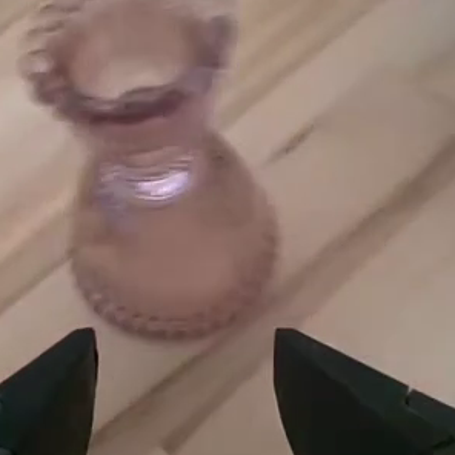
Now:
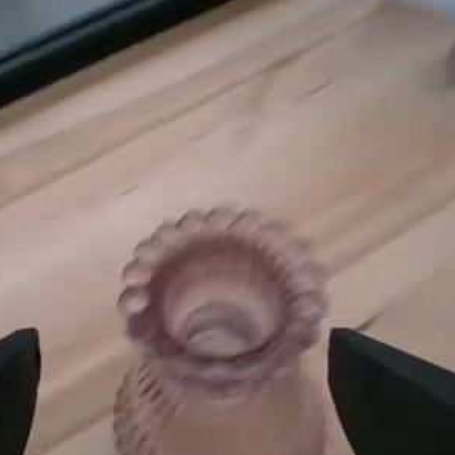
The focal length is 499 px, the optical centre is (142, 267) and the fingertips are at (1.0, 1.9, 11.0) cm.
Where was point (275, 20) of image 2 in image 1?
out of view
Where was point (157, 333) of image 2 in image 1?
[71, 97]
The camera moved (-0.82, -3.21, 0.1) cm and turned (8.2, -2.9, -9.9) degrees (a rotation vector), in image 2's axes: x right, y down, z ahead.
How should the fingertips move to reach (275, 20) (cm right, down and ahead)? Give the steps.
In image 1: out of view, so can't triangulate
Depth: about 28.4 cm
Right of the camera: about 7.7 cm
Down from the camera: about -14.2 cm
Offset = (right, down, depth) - fingertips = (7.7, -14.2, 28.4) - (1.0, 1.9, 11.0) = (6.7, -16.1, 17.4) cm
Between the fingers? no
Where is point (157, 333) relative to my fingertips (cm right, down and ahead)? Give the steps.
In image 1: (71, 97)
Lens distortion: small
With the camera's turn undone = (71, 97) rotated by (-8.2, 2.9, 9.9) degrees = (122, 167)
Disparity in y = 167 - 333 = -166 px
Pixels from centre = 167 - 267 = -100 px
Depth = (focal length * move down - pixels from centre * move ahead) / disparity = (499 * (-3.21) - (-100) * 0.1) / (-166) = (-1601.79 - (-10)) / (-166) = -1591.79 / (-166) = 9.6 cm
Right of the camera = (x - centre x) * depth / focal length = (157 - 142) * 9.6 / 499 = 0.3 cm
Down from the camera = (y - centre y) * depth / focal length = (333 - 267) * 9.6 / 499 = 1.3 cm
Offset = (right, down, depth) - fingertips = (0.3, 1.3, 9.6) - (1.0, 1.9, 11.0) = (-0.7, -0.6, -1.4) cm
Between the fingers? maybe
